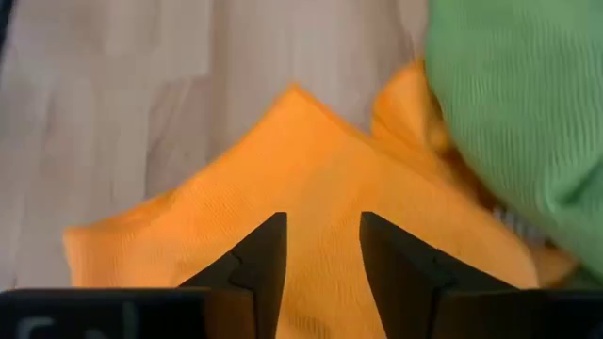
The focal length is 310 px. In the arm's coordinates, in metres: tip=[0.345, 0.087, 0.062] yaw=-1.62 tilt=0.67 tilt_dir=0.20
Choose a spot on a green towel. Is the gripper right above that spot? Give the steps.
Green towel: at (513, 57)
Spot straight below the gripper: (338, 233)
Error right in the picture ≈ 0.087 m
Error up in the picture ≈ 0.079 m
Picture right, in the arm's axes = (cos(yaw), sin(yaw)) = (cos(-1.62), sin(-1.62)) = (-0.049, -0.999)
Picture up, in the arm's axes = (-sin(yaw), cos(yaw)) = (0.999, -0.049)
Move = error right × picture right + error up × picture up = 0.087 × (-0.049, -0.999) + 0.079 × (0.999, -0.049) = (0.075, -0.091) m
Target = tip + move = (0.345, 0.087) + (0.075, -0.091) = (0.420, -0.004) m
Length of the move = √(0.075² + (-0.091)²) = 0.118 m
Lined up (within 0.02 m)? 0.118 ≥ 0.02, so no
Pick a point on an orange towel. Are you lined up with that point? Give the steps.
Orange towel: at (306, 169)
Spot straight below the gripper: (338, 233)
Error right in the picture ≈ -0.017 m
Error up in the picture ≈ 0.036 m
Picture right, in the arm's axes = (cos(yaw), sin(yaw)) = (cos(-1.62), sin(-1.62)) = (-0.049, -0.999)
Picture up, in the arm's axes = (-sin(yaw), cos(yaw)) = (0.999, -0.049)
Move = error right × picture right + error up × picture up = -0.017 × (-0.049, -0.999) + 0.036 × (0.999, -0.049) = (0.037, 0.015) m
Target = tip + move = (0.345, 0.087) + (0.037, 0.015) = (0.382, 0.102) m
Length of the move = √(0.037² + 0.015²) = 0.040 m
Lined up (within 0.02 m)? 0.040 ≥ 0.02, so no
